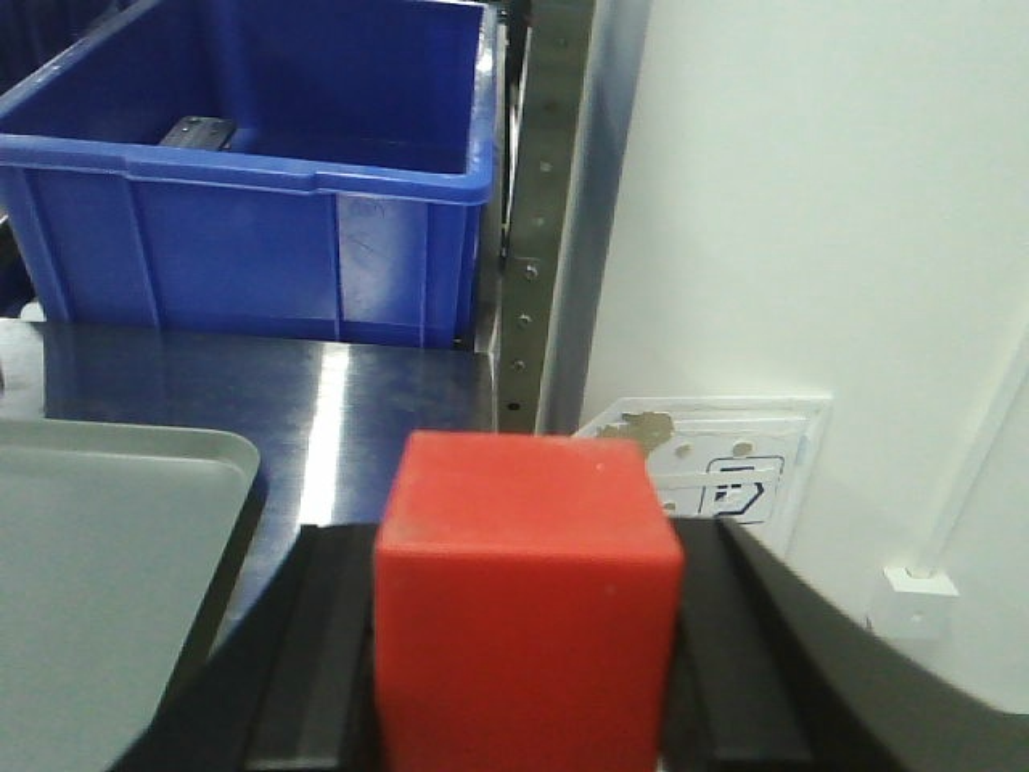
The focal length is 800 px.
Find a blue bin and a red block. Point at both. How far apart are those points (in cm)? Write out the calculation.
Blue bin: at (330, 229), depth ~ 56.2 cm
Red block: at (531, 558), depth ~ 8.8 cm
Gap across the image ~ 17.2 cm
Depth gap = 56.2 - 8.8 = 47.4 cm
Total distance = sqrt(gap across the image**2 + depth gap**2) = sqrt(17.2**2 + 47.4**2) = 50.4 cm
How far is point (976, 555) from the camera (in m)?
1.039
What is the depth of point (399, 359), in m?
0.592
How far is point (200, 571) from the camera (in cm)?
39.2
